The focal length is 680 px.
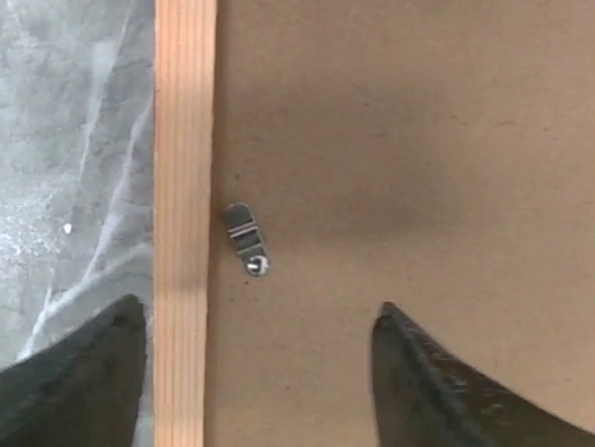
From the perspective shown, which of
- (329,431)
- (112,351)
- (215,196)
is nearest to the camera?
(112,351)

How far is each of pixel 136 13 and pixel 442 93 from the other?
0.083m

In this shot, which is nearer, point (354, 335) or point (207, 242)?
point (207, 242)

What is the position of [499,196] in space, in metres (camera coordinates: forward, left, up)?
(0.197, -0.058, 0.008)

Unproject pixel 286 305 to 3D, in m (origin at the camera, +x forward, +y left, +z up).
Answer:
(0.199, 0.003, -0.024)

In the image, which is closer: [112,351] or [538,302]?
[112,351]

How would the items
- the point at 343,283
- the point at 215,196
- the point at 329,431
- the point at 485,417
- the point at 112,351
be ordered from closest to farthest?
the point at 485,417
the point at 112,351
the point at 215,196
the point at 343,283
the point at 329,431

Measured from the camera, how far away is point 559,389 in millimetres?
235

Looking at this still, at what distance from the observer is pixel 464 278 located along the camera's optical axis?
0.674 feet

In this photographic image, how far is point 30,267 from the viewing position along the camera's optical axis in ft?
0.615

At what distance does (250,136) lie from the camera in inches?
7.24

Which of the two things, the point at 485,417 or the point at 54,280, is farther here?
the point at 54,280

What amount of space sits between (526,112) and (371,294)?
0.221 ft

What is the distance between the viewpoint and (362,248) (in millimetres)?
196

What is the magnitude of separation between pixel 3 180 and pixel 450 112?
0.121 metres

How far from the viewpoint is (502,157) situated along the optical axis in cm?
19.3

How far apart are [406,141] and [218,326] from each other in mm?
74

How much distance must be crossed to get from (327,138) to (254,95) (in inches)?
0.90

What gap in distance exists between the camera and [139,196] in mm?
186

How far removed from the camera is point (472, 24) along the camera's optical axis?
0.179m

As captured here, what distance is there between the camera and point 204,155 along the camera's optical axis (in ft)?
0.588

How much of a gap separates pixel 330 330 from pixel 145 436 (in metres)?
0.068

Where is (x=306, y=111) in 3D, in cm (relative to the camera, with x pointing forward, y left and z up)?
(18.4, -0.2, 3.0)
